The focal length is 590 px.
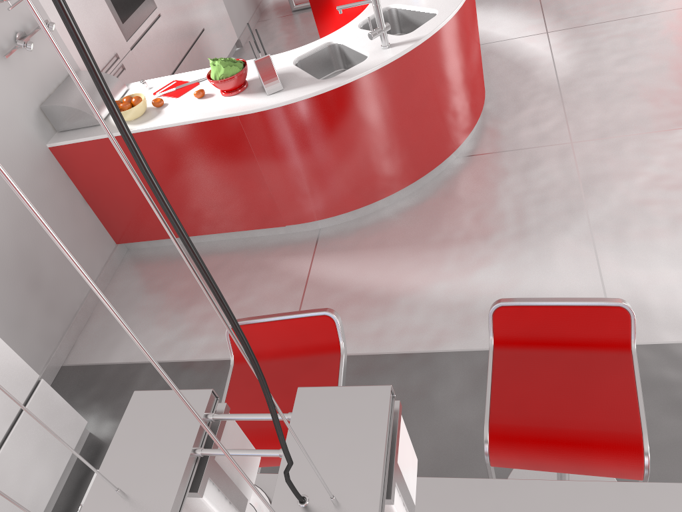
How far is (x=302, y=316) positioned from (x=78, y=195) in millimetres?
2295

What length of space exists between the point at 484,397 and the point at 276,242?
5.41ft

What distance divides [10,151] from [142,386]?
142 cm

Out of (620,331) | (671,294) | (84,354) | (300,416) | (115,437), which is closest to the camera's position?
(300,416)

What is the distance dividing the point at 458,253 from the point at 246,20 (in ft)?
14.0

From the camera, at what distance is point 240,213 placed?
3526 millimetres

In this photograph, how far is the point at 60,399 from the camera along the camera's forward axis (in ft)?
8.82

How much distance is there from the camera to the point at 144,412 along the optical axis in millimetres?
649

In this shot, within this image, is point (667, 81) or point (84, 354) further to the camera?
point (667, 81)

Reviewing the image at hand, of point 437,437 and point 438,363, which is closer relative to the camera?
point 437,437

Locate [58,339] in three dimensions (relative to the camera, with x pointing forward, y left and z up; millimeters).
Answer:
(3336, 1597, -472)

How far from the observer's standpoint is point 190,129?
3.14m

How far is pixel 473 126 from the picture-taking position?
3758mm

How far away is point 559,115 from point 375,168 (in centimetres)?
135

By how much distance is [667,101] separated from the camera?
3.59 m

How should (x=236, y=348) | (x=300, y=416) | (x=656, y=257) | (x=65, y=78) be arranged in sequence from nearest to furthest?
(x=300, y=416)
(x=236, y=348)
(x=656, y=257)
(x=65, y=78)

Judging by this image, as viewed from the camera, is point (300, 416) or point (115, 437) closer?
point (300, 416)

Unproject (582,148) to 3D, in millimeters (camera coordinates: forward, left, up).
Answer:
(3489, -1426, 635)

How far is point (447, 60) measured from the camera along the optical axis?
3287 millimetres

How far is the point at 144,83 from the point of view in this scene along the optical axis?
11.6ft

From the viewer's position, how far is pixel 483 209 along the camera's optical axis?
10.9 ft

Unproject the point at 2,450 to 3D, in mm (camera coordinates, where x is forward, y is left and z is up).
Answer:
(2377, 1360, -781)

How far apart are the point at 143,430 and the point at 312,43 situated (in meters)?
3.12
